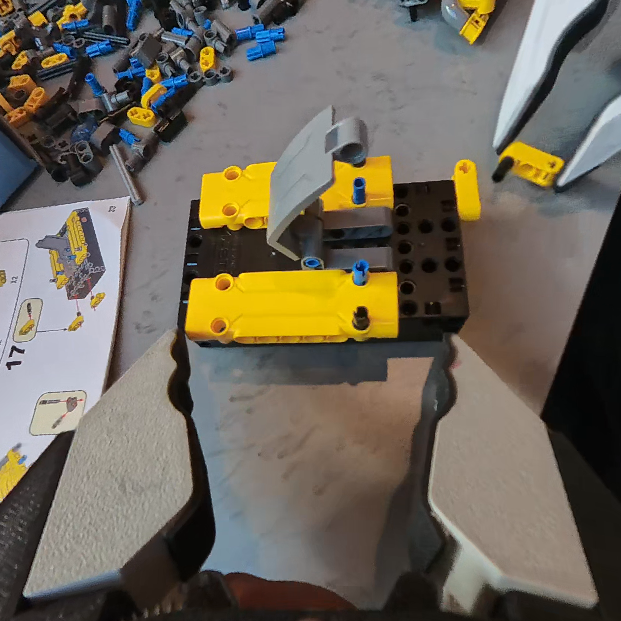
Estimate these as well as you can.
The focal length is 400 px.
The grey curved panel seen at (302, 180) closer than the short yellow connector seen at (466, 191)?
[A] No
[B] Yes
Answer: B
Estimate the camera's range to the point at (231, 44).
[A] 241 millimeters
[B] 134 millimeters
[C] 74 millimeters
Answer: A
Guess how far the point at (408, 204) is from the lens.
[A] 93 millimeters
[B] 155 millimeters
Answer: B
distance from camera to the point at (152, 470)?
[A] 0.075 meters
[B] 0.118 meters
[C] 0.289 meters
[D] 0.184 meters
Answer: A
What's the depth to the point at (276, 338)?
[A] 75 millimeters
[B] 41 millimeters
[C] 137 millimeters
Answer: C
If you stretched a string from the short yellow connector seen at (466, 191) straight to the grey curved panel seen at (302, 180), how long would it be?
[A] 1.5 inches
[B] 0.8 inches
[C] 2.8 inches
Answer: C
